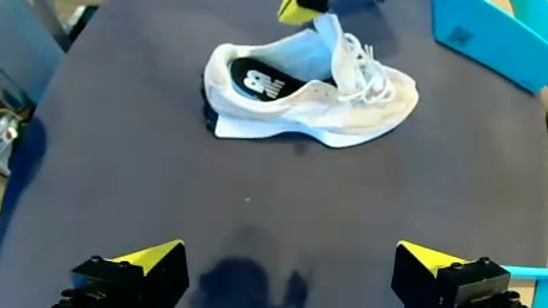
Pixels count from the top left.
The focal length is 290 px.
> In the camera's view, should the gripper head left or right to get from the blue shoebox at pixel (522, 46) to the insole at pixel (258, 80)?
left
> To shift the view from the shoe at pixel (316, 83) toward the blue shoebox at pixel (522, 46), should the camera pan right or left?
right
